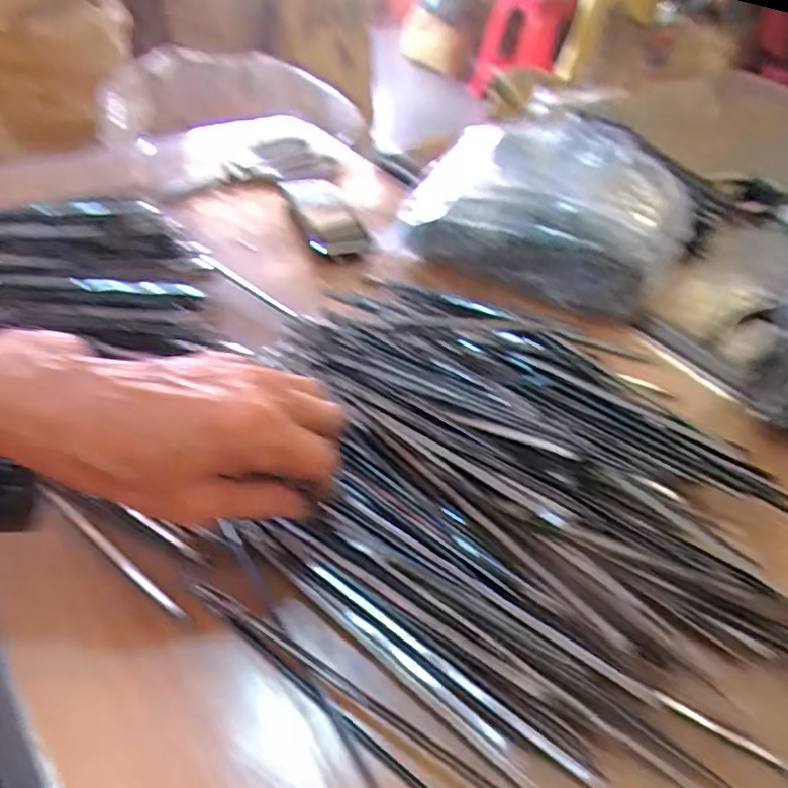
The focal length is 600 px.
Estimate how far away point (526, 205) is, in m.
0.510
